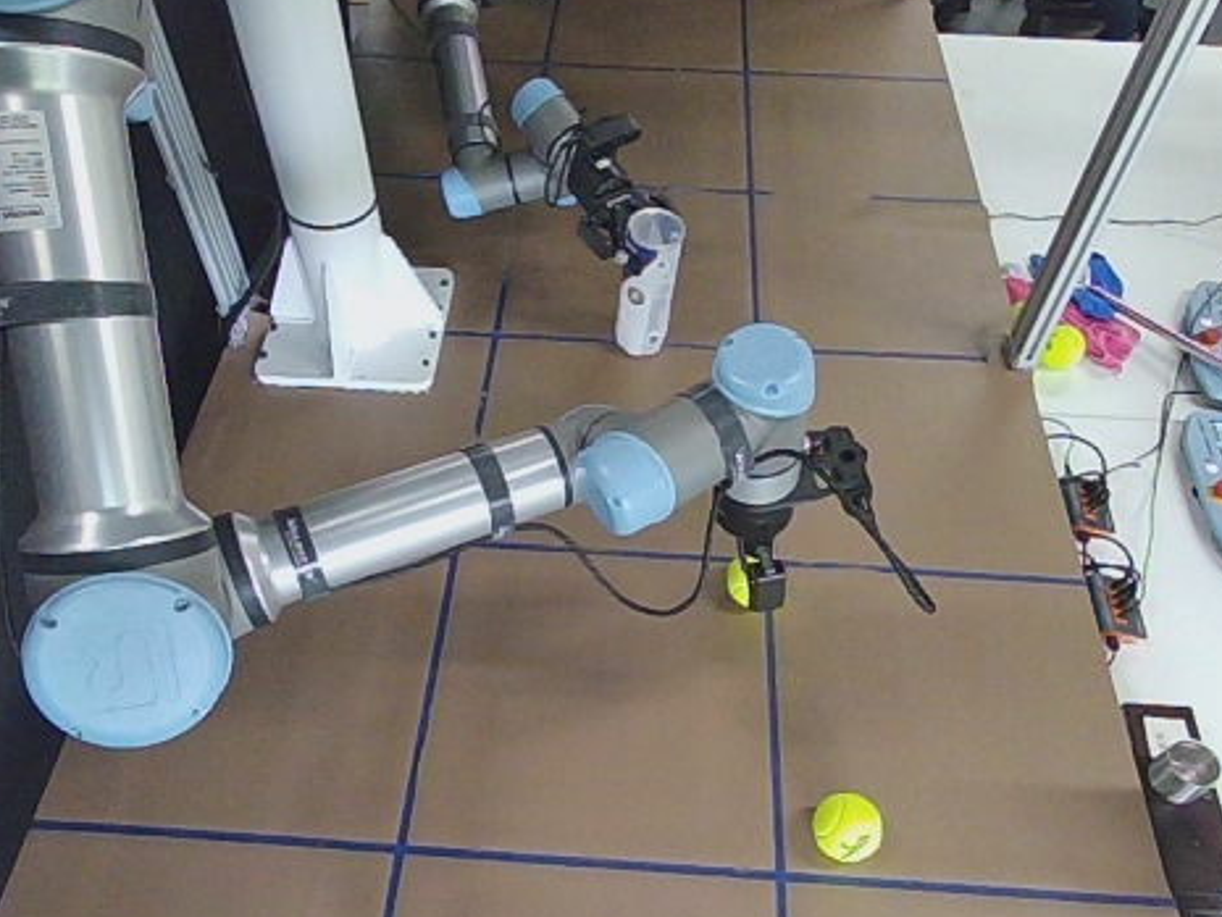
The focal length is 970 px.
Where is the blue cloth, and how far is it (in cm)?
(1105, 279), 170.1 cm
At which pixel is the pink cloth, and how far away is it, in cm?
(1112, 342), 160.2 cm
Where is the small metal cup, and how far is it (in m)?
(1178, 771), 1.080 m
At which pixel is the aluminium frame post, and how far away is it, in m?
(1068, 258), 1.282 m
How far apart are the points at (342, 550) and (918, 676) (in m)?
0.708
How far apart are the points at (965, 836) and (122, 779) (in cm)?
91.5
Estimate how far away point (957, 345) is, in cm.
146.8
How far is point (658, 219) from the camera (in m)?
1.318
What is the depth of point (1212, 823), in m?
1.077
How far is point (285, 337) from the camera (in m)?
1.450
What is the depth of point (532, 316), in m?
1.503
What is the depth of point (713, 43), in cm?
199.2
